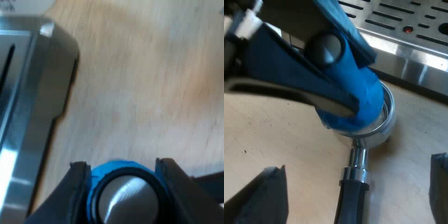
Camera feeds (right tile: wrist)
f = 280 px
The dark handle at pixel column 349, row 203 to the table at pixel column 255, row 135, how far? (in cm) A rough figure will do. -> About 14 cm apart.
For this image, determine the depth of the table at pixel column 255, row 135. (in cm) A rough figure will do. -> I'd say 32 cm.
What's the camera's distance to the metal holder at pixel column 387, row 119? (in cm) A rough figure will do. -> 23 cm or so.
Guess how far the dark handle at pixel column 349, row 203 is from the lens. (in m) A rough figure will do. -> About 0.22 m.
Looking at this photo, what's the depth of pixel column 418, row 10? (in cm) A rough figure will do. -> About 31 cm.
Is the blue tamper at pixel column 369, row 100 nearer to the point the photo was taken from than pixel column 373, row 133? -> yes
